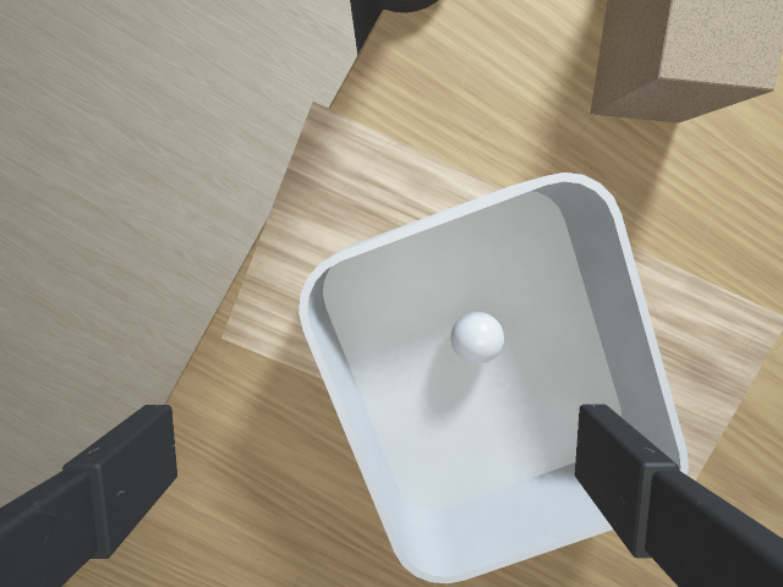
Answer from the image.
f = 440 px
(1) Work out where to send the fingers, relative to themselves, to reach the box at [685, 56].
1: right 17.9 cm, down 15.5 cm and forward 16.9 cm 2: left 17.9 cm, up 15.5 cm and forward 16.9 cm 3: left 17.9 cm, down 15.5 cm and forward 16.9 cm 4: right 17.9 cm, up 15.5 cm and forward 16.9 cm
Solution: 4
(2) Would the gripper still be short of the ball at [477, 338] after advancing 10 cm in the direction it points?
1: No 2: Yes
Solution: 2
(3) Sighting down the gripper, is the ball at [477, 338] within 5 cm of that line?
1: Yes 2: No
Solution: 2
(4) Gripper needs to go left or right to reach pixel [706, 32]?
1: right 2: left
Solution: 1
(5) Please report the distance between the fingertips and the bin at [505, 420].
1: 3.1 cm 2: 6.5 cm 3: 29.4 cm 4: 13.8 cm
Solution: 3
